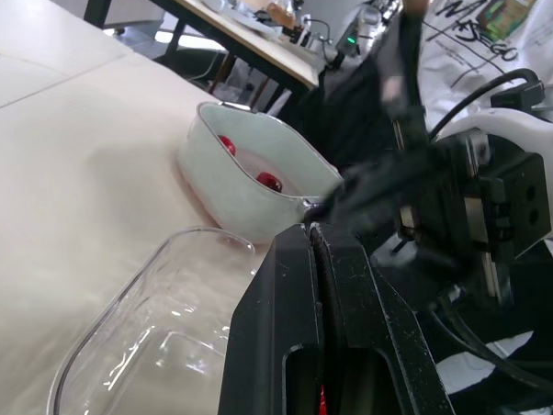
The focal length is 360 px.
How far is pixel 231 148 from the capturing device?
1.282 feet

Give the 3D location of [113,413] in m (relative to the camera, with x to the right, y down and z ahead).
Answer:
(-0.084, 0.106, 0.183)

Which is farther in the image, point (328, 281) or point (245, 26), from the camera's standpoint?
point (245, 26)

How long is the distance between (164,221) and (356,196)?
21.1cm

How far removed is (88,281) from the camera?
231 mm

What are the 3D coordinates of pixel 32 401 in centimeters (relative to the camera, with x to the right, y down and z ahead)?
(-11.4, 9.1, 16.6)

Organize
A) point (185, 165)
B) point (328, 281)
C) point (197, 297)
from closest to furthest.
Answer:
point (328, 281) → point (197, 297) → point (185, 165)

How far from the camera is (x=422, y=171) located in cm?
15.0

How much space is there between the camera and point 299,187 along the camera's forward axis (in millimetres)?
447

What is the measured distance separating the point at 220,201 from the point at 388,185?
200mm

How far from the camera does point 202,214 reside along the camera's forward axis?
1.151 feet

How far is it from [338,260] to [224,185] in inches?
10.11

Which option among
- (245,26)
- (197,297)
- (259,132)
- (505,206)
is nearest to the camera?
(505,206)

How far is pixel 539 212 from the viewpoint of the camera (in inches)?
5.54

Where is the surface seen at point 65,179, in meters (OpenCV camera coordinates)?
(-0.172, -0.023, 0.292)

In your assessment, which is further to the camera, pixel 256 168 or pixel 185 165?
pixel 256 168

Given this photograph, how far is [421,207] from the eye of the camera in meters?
0.163

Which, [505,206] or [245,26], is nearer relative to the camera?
[505,206]

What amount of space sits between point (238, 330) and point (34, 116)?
0.364 m

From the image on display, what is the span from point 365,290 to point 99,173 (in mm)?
312

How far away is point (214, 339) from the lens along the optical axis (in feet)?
0.827

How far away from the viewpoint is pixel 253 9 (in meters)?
1.368

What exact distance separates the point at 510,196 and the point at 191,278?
0.220 meters
